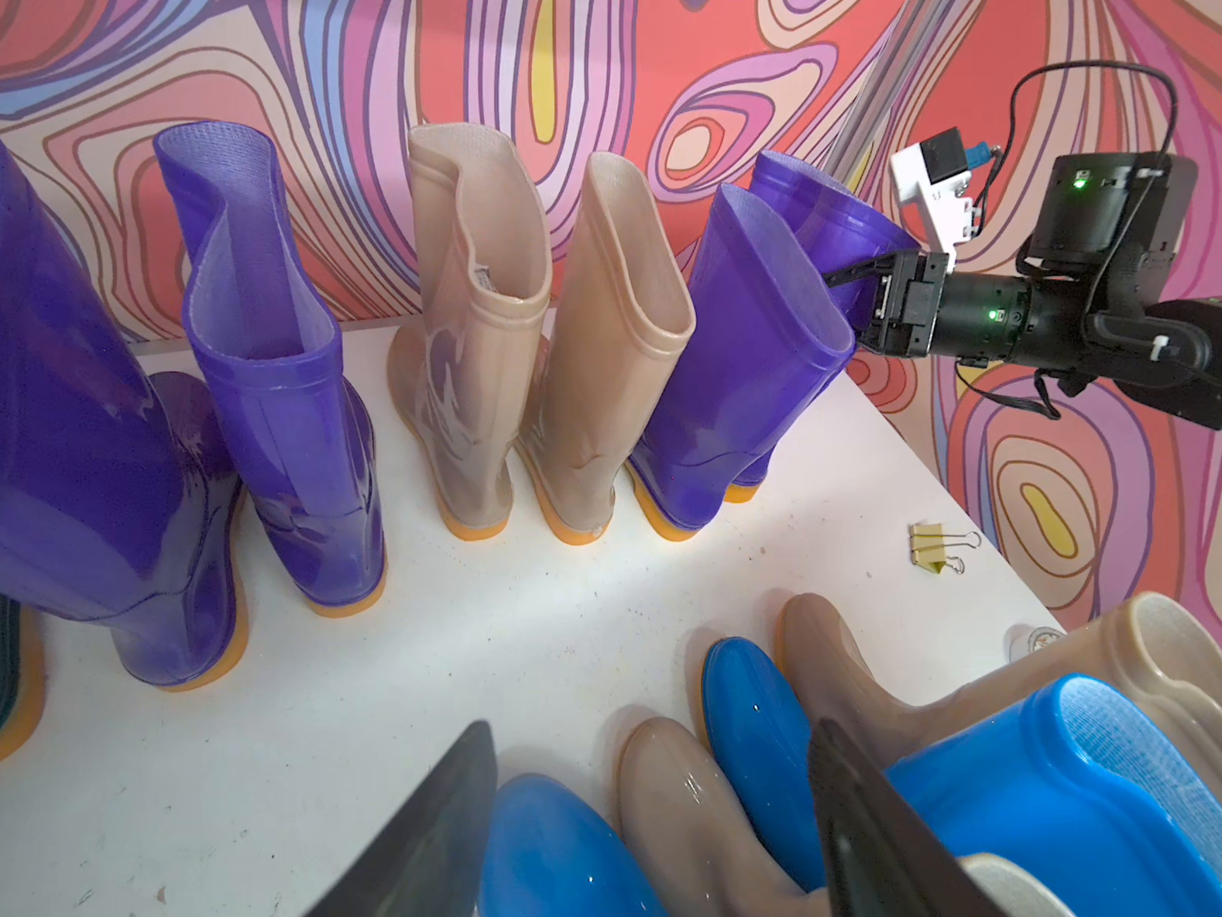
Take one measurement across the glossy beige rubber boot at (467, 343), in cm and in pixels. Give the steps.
Actual size ≈ 28.5 cm
Opposite edges: (450, 530), (487, 127)
Size in the image = √((487 - 450)² + (530 - 127)²) = 405 px
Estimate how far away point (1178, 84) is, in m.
0.48
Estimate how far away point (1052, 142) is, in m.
0.57
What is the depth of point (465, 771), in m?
0.08
